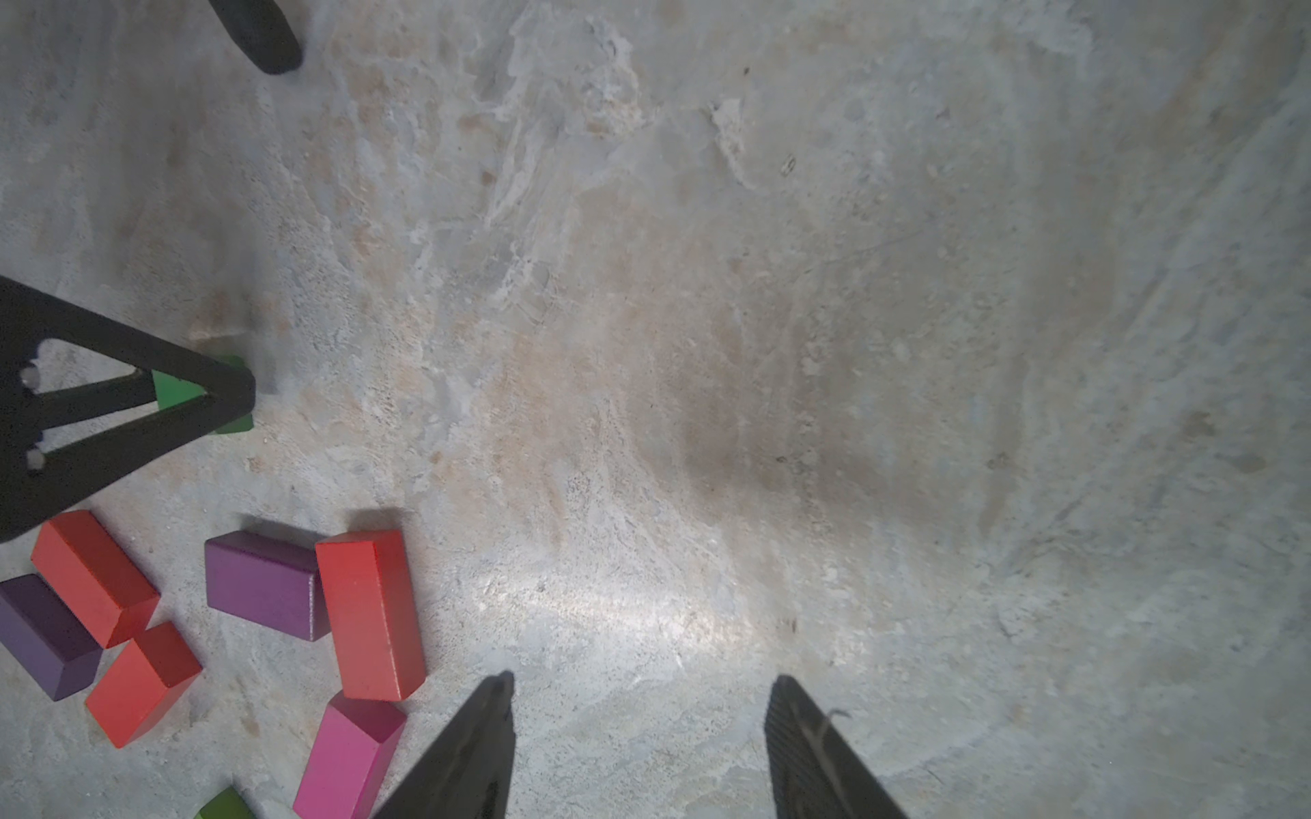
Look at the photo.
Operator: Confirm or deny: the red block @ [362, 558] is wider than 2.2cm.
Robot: Yes
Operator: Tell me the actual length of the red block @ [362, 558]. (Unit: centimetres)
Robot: 6.3cm or so.
